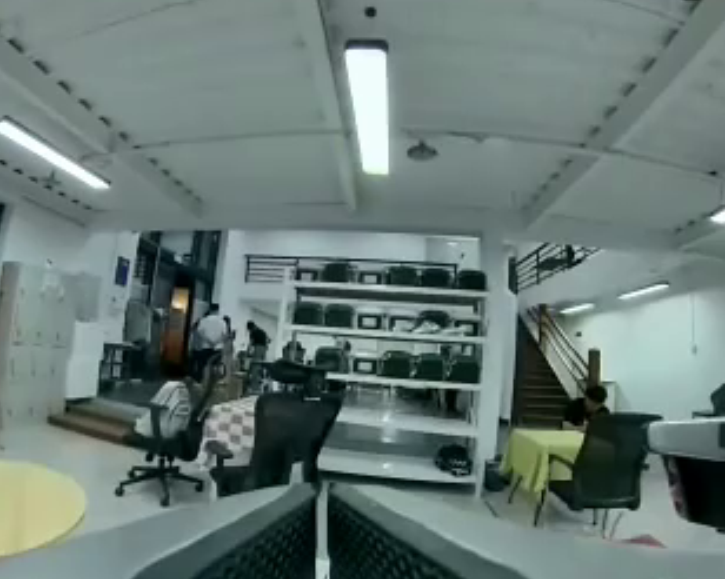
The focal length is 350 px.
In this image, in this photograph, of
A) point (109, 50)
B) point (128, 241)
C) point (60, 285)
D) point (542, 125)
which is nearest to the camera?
point (109, 50)

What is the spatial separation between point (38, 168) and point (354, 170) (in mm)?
3534

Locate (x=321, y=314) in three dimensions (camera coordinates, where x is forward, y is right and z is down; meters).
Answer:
(3.456, -0.401, 0.243)

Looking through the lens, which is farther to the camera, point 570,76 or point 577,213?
point 577,213

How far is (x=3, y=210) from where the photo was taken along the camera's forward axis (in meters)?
2.96

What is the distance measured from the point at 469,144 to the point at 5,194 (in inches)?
193.46

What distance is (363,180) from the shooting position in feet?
11.42

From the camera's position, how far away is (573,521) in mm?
2362

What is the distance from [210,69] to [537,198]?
317.9 cm

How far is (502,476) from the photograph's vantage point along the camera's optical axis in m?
3.11

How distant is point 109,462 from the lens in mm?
2520

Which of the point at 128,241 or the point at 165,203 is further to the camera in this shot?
the point at 128,241

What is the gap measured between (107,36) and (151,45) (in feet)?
0.95

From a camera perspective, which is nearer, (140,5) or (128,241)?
(140,5)

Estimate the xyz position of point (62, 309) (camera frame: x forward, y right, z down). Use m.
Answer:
(3.446, -3.646, 0.209)

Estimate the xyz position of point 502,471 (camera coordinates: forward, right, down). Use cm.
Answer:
(302.8, 134.4, 168.3)

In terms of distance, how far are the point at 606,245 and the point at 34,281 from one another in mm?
6631

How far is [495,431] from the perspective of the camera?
3354 mm

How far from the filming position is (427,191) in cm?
364.2

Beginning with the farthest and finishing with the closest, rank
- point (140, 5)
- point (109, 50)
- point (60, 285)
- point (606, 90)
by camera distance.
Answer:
1. point (60, 285)
2. point (606, 90)
3. point (109, 50)
4. point (140, 5)

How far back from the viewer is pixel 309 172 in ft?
11.09

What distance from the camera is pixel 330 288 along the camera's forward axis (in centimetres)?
345.2

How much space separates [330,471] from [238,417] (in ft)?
4.50
